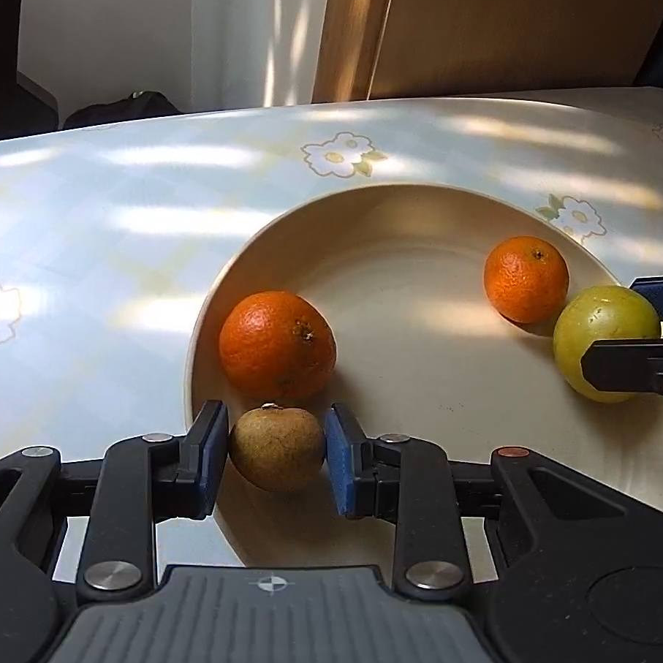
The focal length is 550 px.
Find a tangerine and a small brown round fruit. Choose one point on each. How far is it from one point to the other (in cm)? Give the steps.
Tangerine: pixel (277, 349), depth ~ 17.3 cm
Small brown round fruit: pixel (273, 445), depth ~ 14.1 cm
Offset across the image ~ 2.2 cm
Depth offset = 17.3 - 14.1 = 3.2 cm
Distance = sqrt(offset across the image**2 + depth offset**2) = sqrt(2.2**2 + 3.2**2) = 3.9 cm
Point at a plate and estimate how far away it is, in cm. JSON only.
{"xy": [387, 260], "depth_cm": 23.6}
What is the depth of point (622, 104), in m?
0.38
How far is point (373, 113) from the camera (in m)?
0.32
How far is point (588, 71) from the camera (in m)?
0.40
